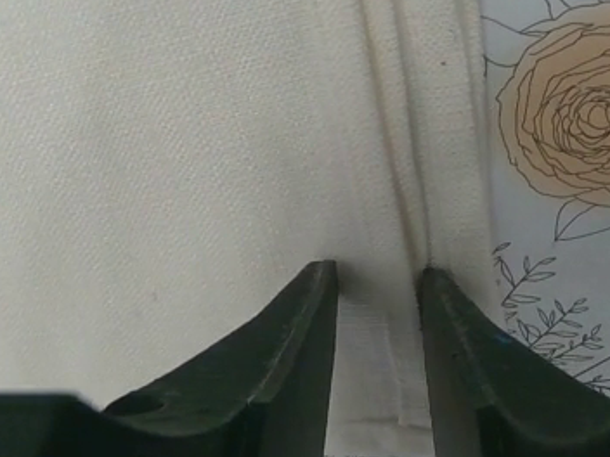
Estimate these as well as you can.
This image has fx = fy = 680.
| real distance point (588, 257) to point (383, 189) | 46 mm. |
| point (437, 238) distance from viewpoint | 144 mm. |
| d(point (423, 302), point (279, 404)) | 60 mm. |
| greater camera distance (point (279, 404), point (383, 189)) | Point (383, 189). |
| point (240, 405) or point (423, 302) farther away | Point (423, 302). |
